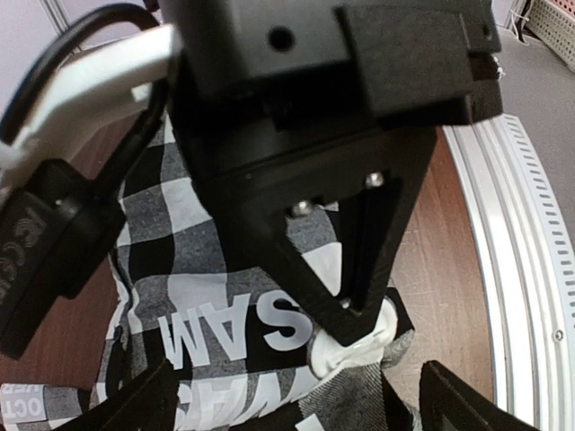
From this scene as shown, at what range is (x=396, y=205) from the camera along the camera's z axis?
0.085 metres

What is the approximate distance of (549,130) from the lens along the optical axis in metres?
0.306

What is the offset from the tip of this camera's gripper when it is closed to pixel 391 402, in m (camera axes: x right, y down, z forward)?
(0.034, 0.013, 0.002)

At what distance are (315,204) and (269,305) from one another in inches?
4.04

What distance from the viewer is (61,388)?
18.1 centimetres

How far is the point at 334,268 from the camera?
172 millimetres

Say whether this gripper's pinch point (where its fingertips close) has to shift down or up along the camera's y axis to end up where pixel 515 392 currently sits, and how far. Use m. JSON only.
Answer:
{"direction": "down", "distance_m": 0.084}

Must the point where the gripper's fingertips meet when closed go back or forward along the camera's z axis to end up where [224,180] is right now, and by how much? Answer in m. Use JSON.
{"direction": "back", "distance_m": 0.035}

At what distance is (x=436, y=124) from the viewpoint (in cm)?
5.9

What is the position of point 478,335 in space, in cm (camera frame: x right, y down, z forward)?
(14.7, 8.9, 20.2)

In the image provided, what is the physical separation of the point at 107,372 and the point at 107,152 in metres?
0.264

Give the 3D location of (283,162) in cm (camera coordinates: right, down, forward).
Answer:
(-0.2, -1.3, 6.2)

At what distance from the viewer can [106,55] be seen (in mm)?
41

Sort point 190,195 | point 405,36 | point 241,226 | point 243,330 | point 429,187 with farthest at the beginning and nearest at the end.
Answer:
point 429,187
point 190,195
point 243,330
point 241,226
point 405,36

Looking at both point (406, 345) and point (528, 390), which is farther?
point (528, 390)

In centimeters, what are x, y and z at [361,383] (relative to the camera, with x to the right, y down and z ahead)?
(2.5, 5.9, 10.1)

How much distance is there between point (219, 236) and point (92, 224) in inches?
5.69

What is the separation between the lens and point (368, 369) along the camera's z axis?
0.333ft

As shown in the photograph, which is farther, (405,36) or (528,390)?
(528,390)

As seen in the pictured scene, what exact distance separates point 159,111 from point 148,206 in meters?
0.162

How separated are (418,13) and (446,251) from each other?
9.37 inches

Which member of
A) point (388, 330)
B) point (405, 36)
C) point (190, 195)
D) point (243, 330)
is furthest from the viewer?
point (190, 195)

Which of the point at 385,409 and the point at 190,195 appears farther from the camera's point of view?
the point at 190,195

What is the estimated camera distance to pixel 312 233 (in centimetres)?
18.8

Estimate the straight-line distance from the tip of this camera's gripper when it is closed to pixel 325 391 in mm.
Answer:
19

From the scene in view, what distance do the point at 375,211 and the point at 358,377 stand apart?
0.204 ft

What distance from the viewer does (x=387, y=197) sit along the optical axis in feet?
0.287
